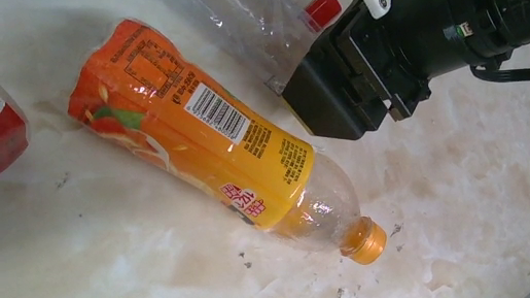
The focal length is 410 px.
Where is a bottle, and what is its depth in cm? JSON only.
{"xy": [140, 96], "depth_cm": 19.2}
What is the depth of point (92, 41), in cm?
24.3
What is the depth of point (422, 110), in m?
0.402
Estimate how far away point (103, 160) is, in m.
0.232
